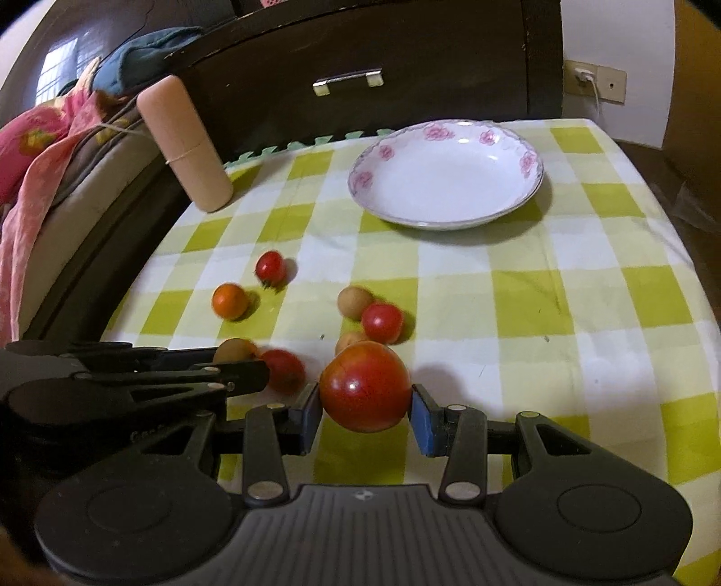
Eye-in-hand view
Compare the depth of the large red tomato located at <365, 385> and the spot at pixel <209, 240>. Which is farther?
spot at pixel <209, 240>
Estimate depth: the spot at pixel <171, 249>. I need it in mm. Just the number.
376
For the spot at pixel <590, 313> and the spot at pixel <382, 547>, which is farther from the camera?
spot at pixel <590, 313>
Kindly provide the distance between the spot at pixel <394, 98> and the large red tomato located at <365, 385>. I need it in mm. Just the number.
399
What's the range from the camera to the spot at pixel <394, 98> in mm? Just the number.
376
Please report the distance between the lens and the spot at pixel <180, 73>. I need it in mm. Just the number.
362
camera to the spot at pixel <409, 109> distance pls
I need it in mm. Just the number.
384
